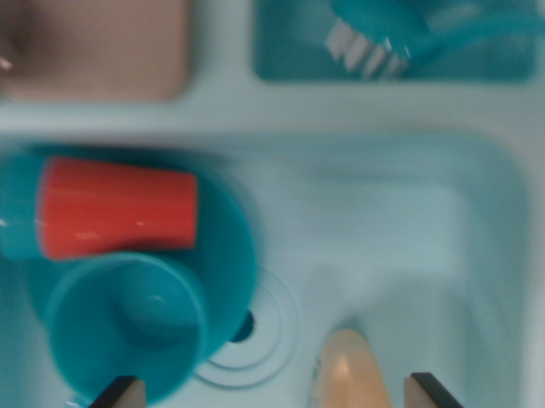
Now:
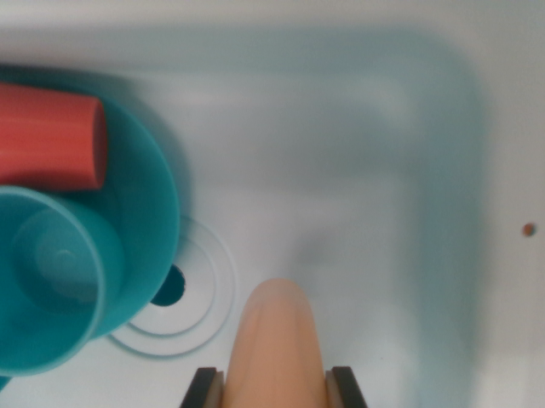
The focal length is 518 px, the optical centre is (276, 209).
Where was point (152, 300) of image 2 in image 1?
[229, 338]
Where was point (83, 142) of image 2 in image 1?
[188, 213]
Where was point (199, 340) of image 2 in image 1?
[266, 373]
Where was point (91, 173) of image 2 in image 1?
[190, 236]
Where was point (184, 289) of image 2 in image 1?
[253, 328]
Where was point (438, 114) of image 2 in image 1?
[478, 192]
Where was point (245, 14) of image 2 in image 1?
[333, 126]
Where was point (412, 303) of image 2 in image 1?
[451, 344]
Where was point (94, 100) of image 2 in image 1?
[194, 176]
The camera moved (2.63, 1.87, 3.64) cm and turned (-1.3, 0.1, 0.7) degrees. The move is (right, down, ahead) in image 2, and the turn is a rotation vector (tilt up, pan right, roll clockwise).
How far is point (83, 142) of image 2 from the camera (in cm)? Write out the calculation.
In image 1: (188, 213)
Lens distortion: small
Corrected for the turn = (188, 213) rotated by (1.3, -0.1, -0.7) degrees = (187, 202)
Shift in x = 187 - 83 = 104 px
Pixels from centre = 187 - 276 = -89 px
Depth = (focal length · move right - pixels from centre · move ahead) / shift = (518 · 2.63 - (-89) · 3.64) / 104 = (1362.34 - (-323.96)) / 104 = 1686.3 / 104 = 16.2 cm
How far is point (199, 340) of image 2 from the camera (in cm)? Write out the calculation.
In image 1: (266, 373)
Lens distortion: small
Corrected for the turn = (266, 373) rotated by (1.3, -0.1, -0.7) degrees = (267, 360)
Shift in x = 267 - 199 = 68 px
Pixels from centre = 267 - 276 = -9 px
Depth = (focal length · move right - pixels from centre · move ahead) / shift = (518 · 2.63 - (-9) · 3.64) / 68 = (1362.34 - (-32.76)) / 68 = 1395.1 / 68 = 20.5 cm
